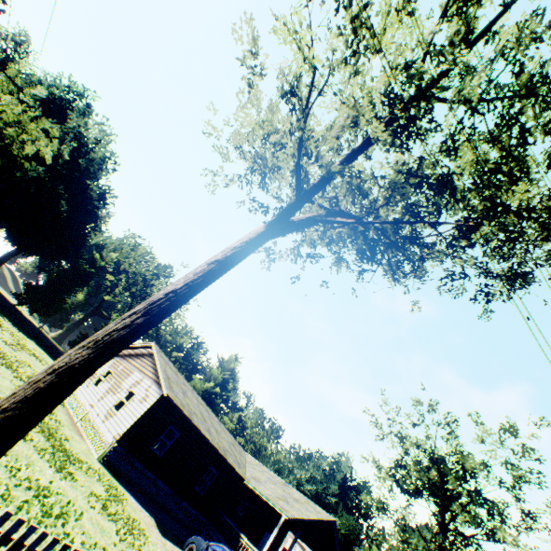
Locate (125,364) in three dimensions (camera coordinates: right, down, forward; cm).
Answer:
(-1161, 686, 2288)

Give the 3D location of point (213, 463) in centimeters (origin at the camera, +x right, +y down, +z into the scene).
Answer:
(-436, 1334, 2082)

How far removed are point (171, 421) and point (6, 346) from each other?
44.7 feet

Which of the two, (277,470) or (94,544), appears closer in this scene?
(94,544)

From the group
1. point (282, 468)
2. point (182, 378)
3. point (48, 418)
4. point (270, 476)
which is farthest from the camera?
point (282, 468)

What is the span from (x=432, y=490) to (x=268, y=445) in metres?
59.2

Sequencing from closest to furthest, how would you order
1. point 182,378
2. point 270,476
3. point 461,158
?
point 461,158 → point 182,378 → point 270,476

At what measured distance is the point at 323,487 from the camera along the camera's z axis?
197 ft

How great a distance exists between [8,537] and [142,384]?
17.6 metres

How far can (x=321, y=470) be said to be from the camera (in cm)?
6629

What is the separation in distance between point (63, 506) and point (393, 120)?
14.9 meters

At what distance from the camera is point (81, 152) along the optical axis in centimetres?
6119

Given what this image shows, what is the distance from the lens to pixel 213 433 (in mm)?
21130

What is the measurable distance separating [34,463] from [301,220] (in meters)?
11.3

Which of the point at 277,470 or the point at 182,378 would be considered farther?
the point at 277,470

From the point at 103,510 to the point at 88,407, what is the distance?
11.2m

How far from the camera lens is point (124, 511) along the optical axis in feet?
40.0

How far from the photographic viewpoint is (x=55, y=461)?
10.6m

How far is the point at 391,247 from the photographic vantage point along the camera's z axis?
1296 cm

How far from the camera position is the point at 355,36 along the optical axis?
272 inches

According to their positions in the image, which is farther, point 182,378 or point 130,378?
point 182,378

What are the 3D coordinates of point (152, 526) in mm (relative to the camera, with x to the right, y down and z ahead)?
(-5816, 11852, 13825)

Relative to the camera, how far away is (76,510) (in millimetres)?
8716
